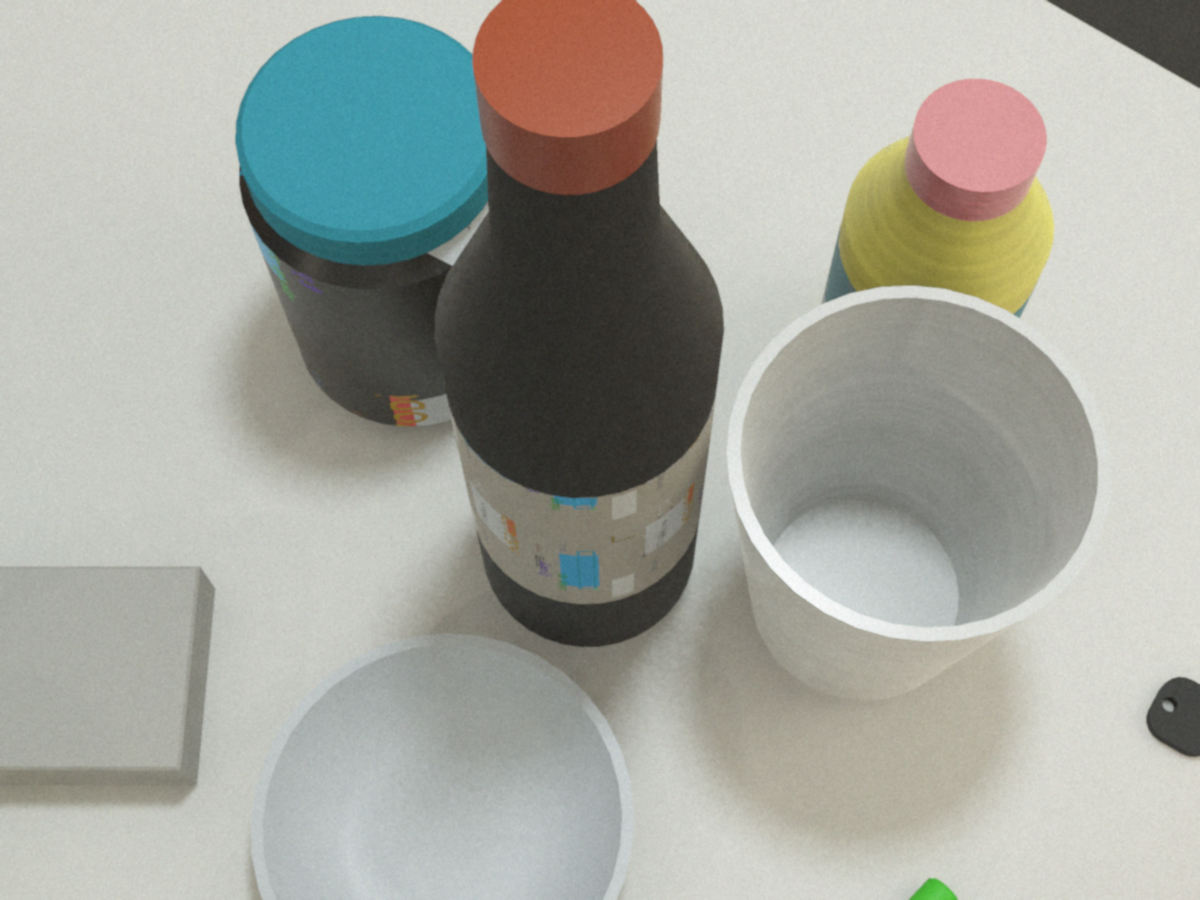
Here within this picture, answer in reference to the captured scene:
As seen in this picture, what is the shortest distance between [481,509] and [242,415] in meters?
0.122

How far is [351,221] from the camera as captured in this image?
39.7 cm

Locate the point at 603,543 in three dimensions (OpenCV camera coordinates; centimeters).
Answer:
(0.1, 2.1, 39.2)

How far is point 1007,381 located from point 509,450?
131mm

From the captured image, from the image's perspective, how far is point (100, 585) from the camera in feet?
1.500

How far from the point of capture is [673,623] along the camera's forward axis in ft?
1.553

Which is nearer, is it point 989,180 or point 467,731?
point 989,180

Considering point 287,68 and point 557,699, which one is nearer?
point 287,68

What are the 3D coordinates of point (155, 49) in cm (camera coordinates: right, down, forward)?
(-14.2, -12.8, 54.7)

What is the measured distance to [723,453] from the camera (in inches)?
19.39

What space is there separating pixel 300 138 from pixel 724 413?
0.506 ft

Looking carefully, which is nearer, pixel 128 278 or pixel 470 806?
pixel 470 806

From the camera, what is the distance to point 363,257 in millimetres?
404

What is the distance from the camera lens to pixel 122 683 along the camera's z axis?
1.466ft

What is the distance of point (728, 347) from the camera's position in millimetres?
505

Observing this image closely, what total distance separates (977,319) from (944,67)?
0.564 feet

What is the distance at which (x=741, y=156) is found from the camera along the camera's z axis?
0.530m
